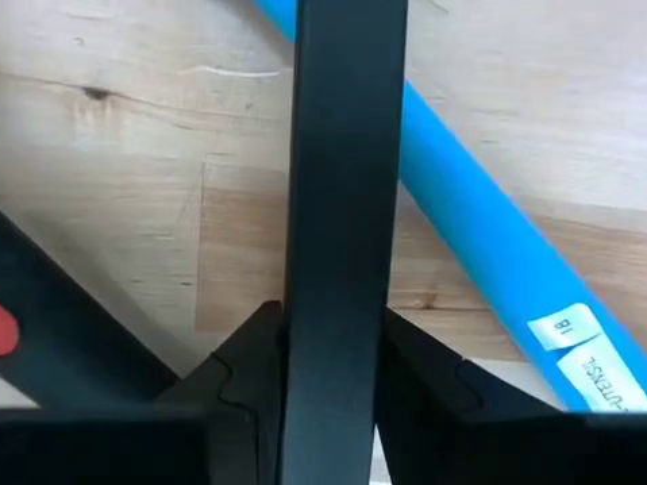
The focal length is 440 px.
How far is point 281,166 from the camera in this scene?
10.2 centimetres

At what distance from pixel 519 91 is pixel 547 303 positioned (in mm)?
48

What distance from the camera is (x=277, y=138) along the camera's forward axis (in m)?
0.100

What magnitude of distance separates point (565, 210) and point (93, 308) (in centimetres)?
11.0

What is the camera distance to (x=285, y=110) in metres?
0.099

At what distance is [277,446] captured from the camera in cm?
8.5

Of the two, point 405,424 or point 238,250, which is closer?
point 405,424

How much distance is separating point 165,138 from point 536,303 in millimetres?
93

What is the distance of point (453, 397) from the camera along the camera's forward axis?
0.205 ft

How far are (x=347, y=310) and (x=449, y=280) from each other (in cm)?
3.9

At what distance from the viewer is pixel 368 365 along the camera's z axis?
8.8cm

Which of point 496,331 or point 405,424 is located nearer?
point 405,424

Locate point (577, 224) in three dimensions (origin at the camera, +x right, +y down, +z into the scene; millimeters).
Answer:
(61, -4, 111)

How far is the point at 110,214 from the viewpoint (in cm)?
10.3

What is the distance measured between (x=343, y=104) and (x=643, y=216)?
8.2 centimetres

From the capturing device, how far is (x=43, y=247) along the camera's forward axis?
0.341 feet

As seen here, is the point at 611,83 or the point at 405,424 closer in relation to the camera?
the point at 405,424

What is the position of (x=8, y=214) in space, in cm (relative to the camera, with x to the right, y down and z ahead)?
(-7.7, -0.7, 10.1)

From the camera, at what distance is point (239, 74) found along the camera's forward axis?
0.313ft

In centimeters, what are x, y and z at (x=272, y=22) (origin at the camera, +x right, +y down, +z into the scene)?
(-1.1, -4.7, 9.3)

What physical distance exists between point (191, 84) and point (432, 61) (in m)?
0.053
